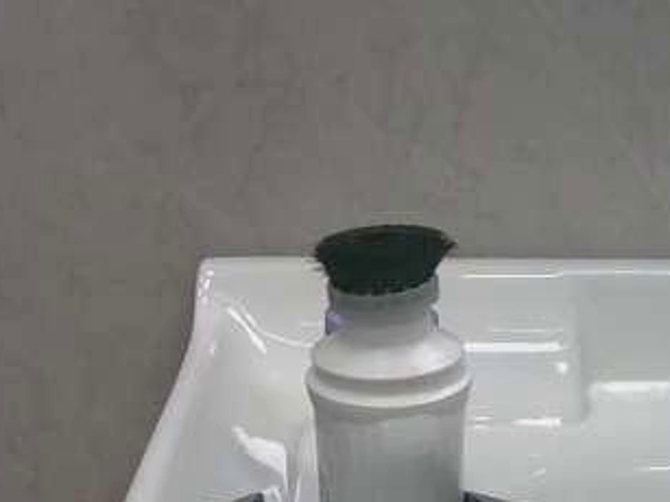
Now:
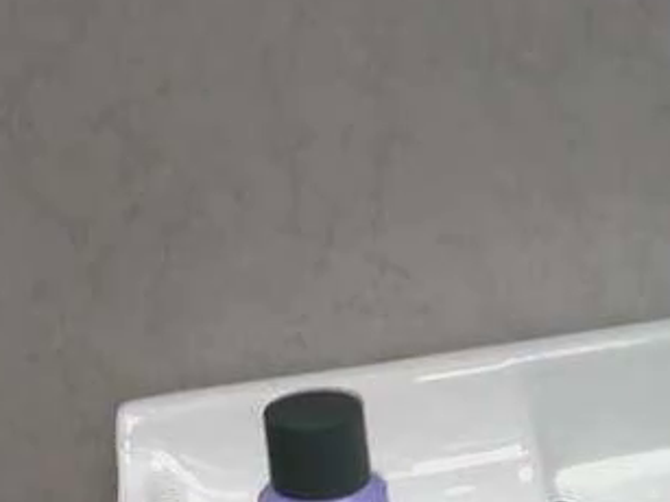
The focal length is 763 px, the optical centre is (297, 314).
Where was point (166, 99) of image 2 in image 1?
out of view
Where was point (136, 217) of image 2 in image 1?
[243, 88]
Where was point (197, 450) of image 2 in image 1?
[267, 307]
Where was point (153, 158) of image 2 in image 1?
[267, 35]
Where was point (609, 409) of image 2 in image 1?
[649, 334]
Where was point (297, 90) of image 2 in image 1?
out of view
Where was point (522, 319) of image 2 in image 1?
[580, 238]
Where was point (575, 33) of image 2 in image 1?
out of view
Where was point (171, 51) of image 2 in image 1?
out of view
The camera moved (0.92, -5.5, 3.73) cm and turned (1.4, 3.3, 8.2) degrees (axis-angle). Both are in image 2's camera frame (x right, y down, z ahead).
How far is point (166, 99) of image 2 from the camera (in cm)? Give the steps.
Same point in image 1: out of view, so can't triangulate
Depth by eye ≈ 34.0 cm
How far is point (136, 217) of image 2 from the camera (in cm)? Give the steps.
Same point in image 1: (243, 88)
Lens distortion: small
With the camera's turn undone = (243, 88) rotated by (-1.4, -3.3, -8.2) degrees = (169, 120)
Shift in y = 120 - 217 = -97 px
Pixels from centre = 120 - 314 = -194 px
Depth = (focal length * move down - pixels from centre * move ahead) / shift = (763 * (-5.5) - (-194) * 3.73) / (-97) = (-4196.5 - (-723.62)) / (-97) = -3472.88 / (-97) = 35.8 cm
